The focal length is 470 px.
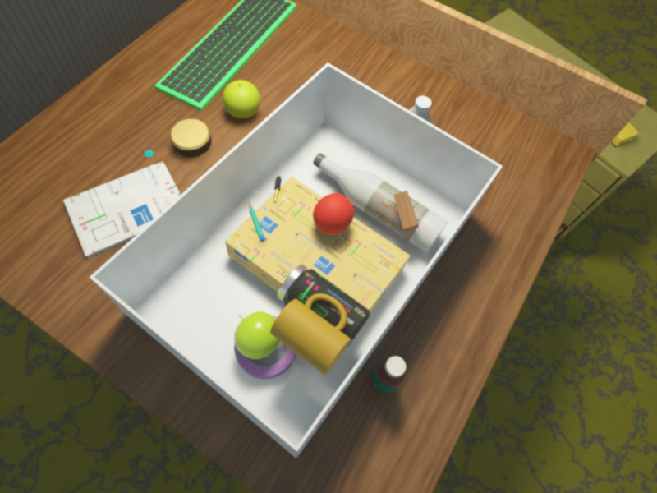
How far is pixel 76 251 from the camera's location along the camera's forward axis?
0.911m

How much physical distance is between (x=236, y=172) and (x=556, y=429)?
4.676 feet

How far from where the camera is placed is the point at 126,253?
0.748 meters

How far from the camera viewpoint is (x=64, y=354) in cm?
162.0

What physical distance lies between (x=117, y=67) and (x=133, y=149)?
0.837 feet

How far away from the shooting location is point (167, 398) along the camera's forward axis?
801 mm

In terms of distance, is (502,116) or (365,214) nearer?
(365,214)

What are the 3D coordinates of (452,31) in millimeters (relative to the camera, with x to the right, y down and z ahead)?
(288, -501, 1098)

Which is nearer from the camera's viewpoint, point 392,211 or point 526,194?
point 392,211

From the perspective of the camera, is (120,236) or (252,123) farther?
(252,123)

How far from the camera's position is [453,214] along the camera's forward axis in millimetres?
1004

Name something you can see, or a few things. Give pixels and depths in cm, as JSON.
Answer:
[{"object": "box", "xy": [305, 243], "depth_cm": 88.2}, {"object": "book", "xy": [121, 208], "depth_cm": 94.7}, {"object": "bottle", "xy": [388, 375], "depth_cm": 74.6}]

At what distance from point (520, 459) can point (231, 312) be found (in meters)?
1.221

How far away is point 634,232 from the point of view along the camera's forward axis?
200.5 cm

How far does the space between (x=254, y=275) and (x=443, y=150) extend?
44.1 centimetres

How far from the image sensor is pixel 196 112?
3.571ft

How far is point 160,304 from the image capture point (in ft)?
2.859

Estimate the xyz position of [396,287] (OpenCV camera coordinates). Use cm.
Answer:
(13.2, 8.1, 91.8)
